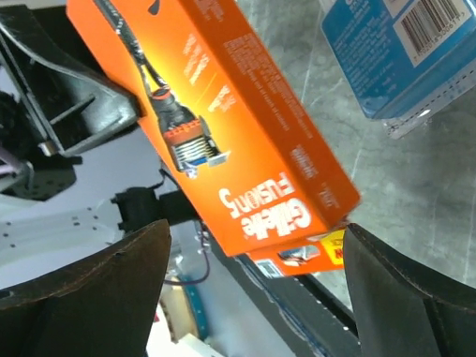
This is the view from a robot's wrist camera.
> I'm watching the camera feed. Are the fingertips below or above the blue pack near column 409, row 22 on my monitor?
below
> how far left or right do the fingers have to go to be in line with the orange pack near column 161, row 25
39 mm left
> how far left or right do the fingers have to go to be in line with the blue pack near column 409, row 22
70 mm right
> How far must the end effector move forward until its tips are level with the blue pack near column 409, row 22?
85 mm
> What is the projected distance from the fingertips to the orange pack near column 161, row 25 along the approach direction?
66 mm
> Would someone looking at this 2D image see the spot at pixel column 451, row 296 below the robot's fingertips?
yes
